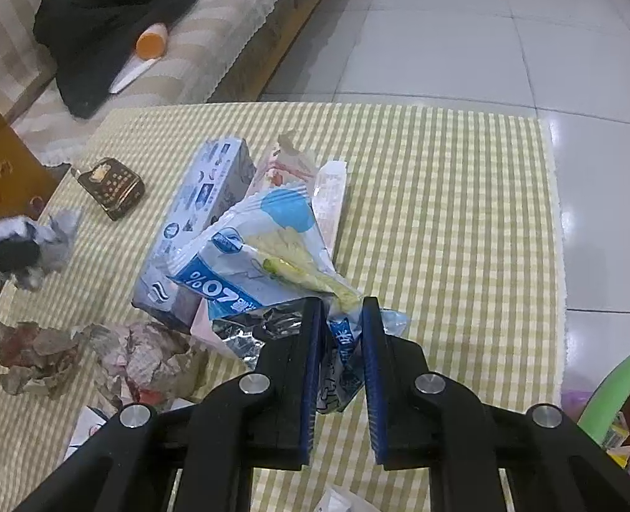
<question>So how far is the spot at (95, 262) from the blue snack wrapper near (262, 258)?</question>
<answer>Somewhere around 11.1 in.</answer>
